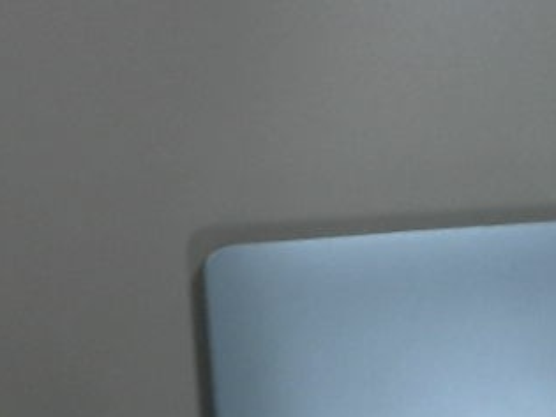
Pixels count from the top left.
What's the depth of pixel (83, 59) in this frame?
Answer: 0.352 m.
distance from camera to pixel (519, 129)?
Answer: 0.381 m.
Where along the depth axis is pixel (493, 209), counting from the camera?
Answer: 0.378 m.
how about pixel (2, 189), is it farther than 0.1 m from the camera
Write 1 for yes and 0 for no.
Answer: 1
